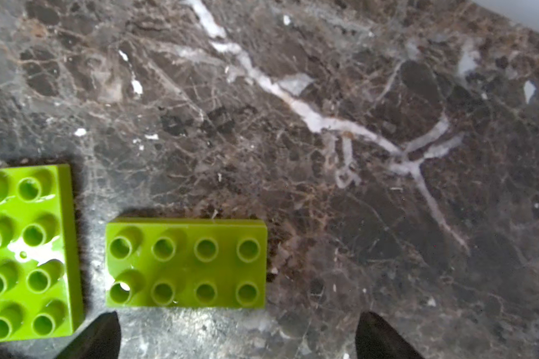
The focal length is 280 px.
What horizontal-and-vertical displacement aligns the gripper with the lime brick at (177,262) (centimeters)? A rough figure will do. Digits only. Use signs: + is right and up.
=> (-2, 1)
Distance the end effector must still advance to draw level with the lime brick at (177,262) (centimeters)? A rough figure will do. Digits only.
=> 2
